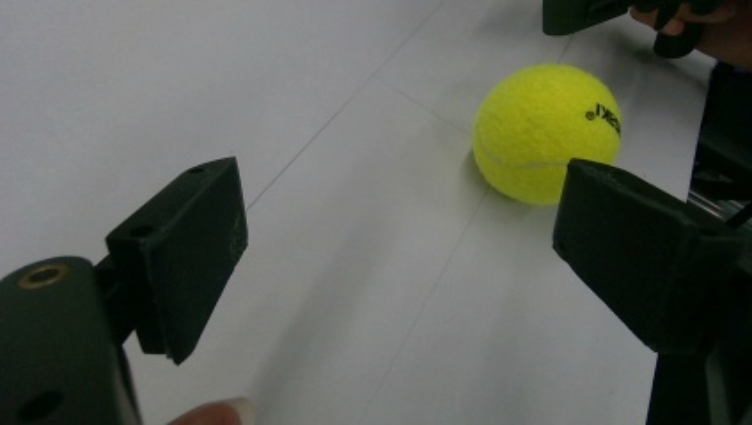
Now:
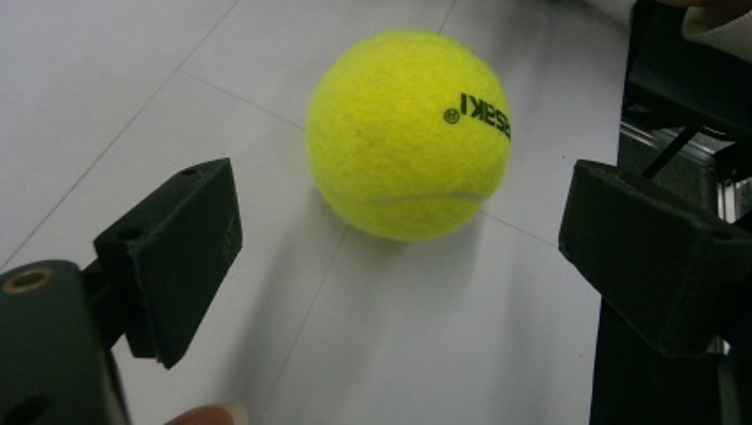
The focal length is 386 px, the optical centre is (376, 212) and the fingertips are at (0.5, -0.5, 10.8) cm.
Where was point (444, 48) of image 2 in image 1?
[586, 76]
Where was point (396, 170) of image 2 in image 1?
[550, 144]
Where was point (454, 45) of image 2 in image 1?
[591, 75]
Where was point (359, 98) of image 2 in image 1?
[531, 99]
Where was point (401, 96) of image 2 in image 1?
[559, 100]
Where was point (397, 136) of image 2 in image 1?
[555, 123]
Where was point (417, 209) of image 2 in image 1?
[556, 173]
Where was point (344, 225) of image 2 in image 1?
[485, 192]
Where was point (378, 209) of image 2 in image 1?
[529, 171]
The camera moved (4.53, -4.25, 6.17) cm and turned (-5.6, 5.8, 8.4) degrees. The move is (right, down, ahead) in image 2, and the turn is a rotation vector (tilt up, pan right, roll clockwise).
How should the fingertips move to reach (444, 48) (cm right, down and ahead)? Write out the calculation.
In image 1: (586, 76)
Lens distortion: small
Corrected for the turn = (586, 76) rotated by (5.6, -5.8, -8.4) degrees = (521, 13)
Disparity in x = 521 - 444 = 77 px
Pixels from centre = 521 - 376 = 145 px
Depth = (focal length * move right - pixels from centre * move ahead) / disparity = (386 * 4.53 - 145 * 6.17) / 77 = (1748.58 - 894.65) / 77 = 853.93 / 77 = 11.1 cm
Right of the camera = (x - centre x) * depth / focal length = (444 - 376) * 11.1 / 386 = 2.0 cm
Down from the camera = (y - centre y) * depth / focal length = (48 - 212) * 11.1 / 386 = -4.7 cm
Offset = (right, down, depth) - fingertips = (2.0, -4.7, 11.1) - (0.5, -0.5, 10.8) = (1.5, -4.2, 0.3) cm
If I closed now, would that point be between the fingertips? no
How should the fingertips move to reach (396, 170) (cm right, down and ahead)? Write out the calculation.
In image 1: (550, 144)
Lens distortion: small
Corrected for the turn = (550, 144) rotated by (5.6, -5.8, -8.4) degrees = (494, 86)
Disparity in x = 494 - 396 = 98 px
Pixels from centre = 494 - 376 = 118 px
Depth = (focal length * move right - pixels from centre * move ahead) / disparity = (386 * 4.53 - 118 * 6.17) / 98 = (1748.58 - 728.06) / 98 = 1020.52 / 98 = 10.4 cm
Right of the camera = (x - centre x) * depth / focal length = (396 - 376) * 10.4 / 386 = 0.5 cm
Down from the camera = (y - centre y) * depth / focal length = (170 - 212) * 10.4 / 386 = -1.1 cm
Offset = (right, down, depth) - fingertips = (0.5, -1.1, 10.4) - (0.5, -0.5, 10.8) = (0.0, -0.6, -0.4) cm
If I closed now, would that point be between the fingertips? yes
